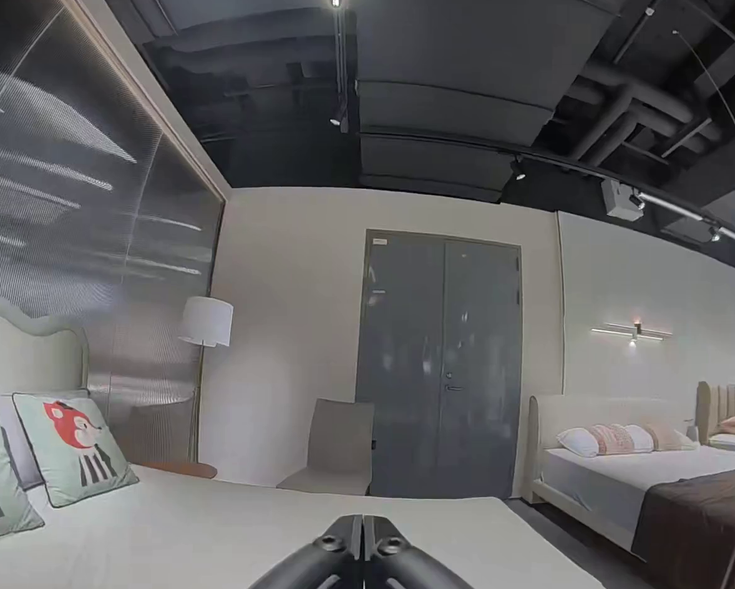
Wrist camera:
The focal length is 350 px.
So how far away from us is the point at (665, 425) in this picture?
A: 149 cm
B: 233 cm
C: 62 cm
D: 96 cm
B
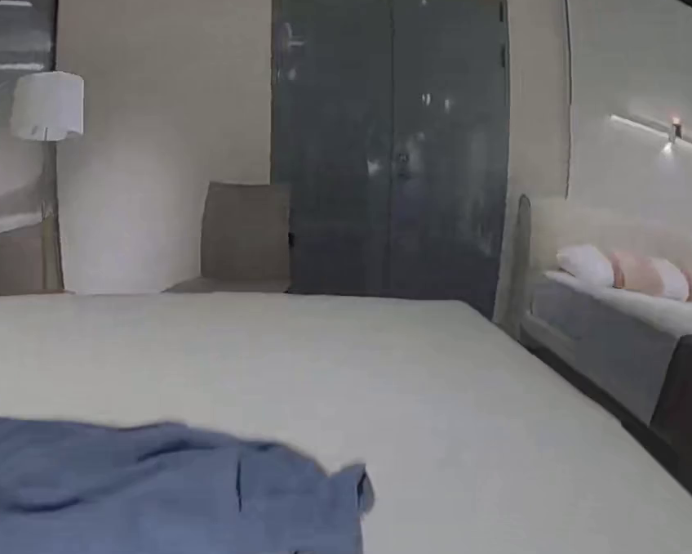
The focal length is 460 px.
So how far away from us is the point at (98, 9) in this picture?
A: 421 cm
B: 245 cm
B
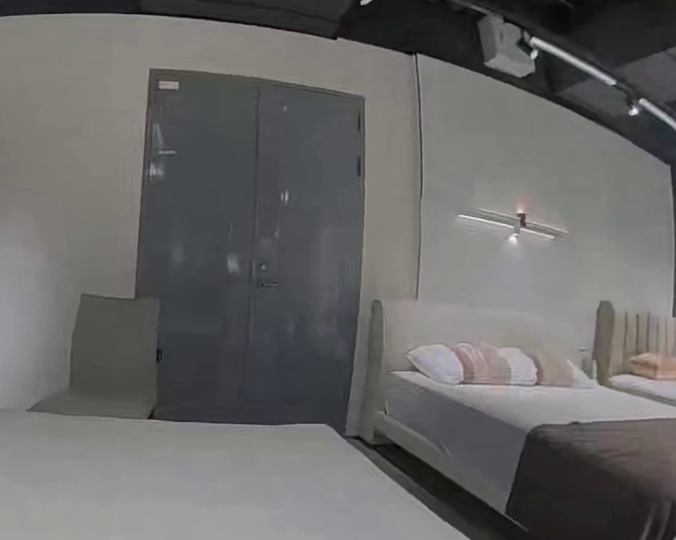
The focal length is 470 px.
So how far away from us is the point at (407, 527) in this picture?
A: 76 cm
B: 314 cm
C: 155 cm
A
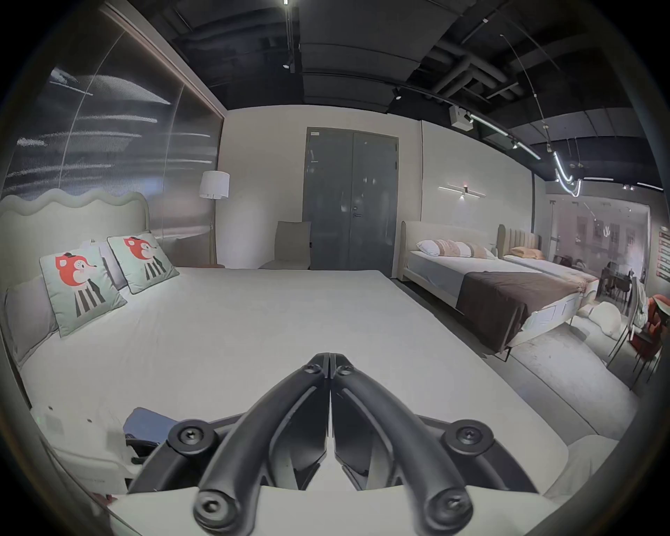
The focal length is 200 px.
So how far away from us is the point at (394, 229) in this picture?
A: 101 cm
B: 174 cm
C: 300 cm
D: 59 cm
C
